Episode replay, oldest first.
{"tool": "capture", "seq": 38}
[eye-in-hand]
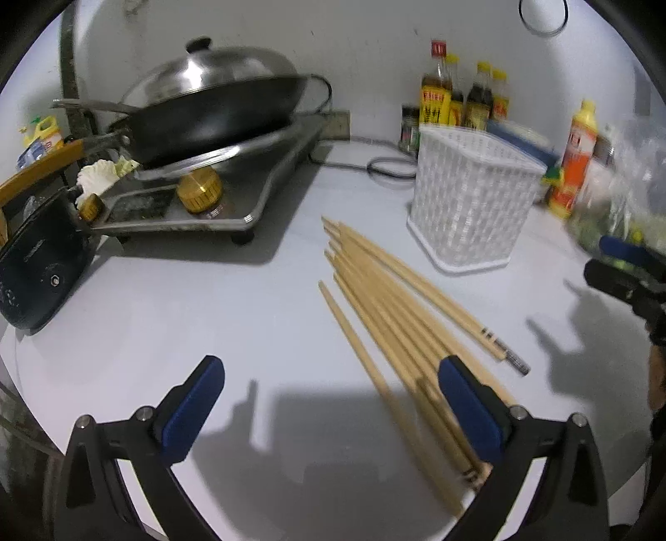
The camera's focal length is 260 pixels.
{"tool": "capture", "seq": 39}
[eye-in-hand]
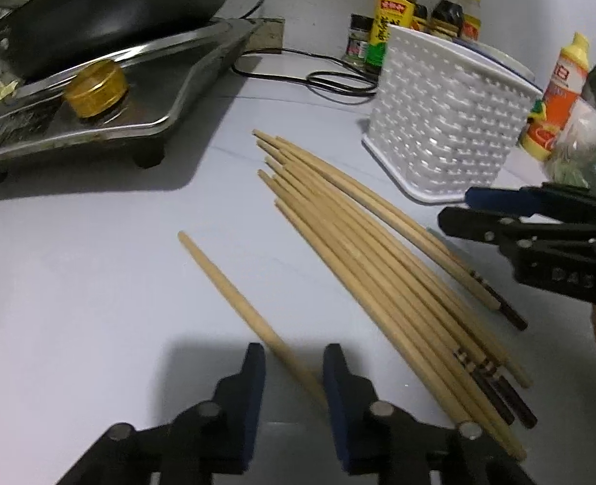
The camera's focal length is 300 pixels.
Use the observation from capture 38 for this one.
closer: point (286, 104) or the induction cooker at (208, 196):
The induction cooker at (208, 196).
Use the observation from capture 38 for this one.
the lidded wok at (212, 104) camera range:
197 mm.
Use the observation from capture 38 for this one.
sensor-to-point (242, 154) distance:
259 mm.
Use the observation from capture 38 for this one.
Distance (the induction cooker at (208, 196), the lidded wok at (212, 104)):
117 mm.
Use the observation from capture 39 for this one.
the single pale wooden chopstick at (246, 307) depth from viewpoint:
142 mm.
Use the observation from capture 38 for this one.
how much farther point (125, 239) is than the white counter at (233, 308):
91 mm.
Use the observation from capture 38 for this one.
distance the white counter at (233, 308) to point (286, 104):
268 mm.
